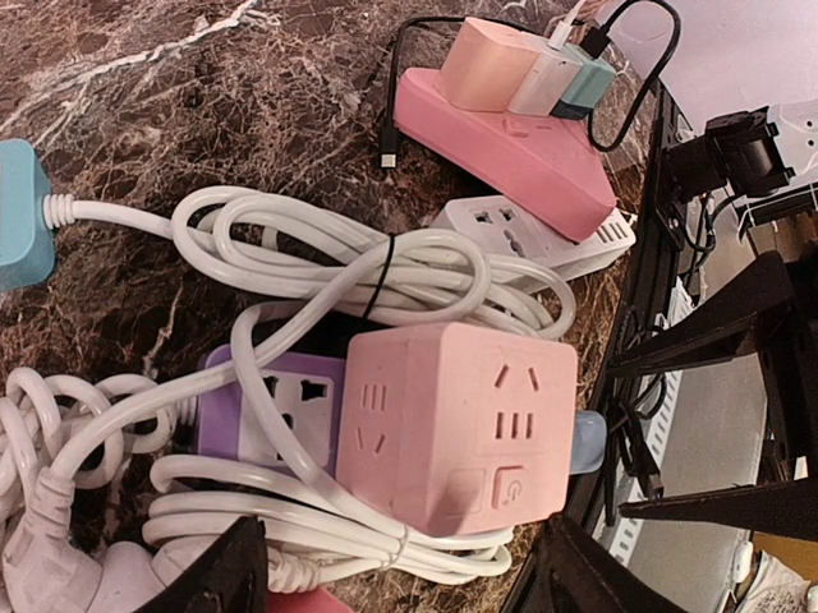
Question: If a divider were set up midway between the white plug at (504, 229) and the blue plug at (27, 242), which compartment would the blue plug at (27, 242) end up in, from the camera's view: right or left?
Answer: Left

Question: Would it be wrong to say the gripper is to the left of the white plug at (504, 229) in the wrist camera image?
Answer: No

